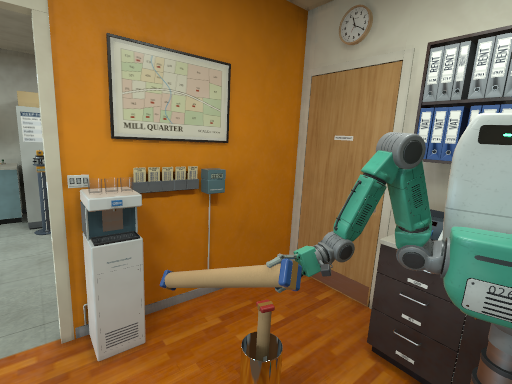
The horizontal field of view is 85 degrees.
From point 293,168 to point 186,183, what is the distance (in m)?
1.285

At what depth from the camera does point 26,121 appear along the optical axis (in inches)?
148.55

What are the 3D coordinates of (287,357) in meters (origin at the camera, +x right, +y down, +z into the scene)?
(0.215, 1.128, 1.898)

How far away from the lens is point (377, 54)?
2.284 meters

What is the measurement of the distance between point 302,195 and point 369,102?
3.721ft

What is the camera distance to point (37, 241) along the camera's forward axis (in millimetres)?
3617

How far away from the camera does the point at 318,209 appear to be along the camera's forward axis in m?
2.869

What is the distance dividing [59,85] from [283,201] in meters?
2.158

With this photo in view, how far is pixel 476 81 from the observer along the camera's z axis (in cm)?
155.9

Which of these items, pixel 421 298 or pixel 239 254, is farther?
pixel 239 254

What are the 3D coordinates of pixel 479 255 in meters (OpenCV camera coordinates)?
(0.626, 0.178, 0.781)

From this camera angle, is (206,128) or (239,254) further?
(239,254)

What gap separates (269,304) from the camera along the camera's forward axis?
1.339 meters

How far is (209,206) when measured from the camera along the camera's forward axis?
245.9cm

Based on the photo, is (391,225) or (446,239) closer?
(446,239)

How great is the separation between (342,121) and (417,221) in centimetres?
188.6

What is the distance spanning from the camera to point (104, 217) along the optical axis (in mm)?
1763

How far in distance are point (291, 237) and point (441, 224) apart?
1696mm

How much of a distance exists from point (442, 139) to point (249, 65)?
163.5cm

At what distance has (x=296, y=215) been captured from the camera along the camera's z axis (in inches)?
122.66

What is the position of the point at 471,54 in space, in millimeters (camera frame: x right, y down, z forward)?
(1238, -790, 1601)

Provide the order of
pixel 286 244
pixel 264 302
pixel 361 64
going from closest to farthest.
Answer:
pixel 264 302 < pixel 361 64 < pixel 286 244

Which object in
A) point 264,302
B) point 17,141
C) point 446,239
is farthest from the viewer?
point 17,141
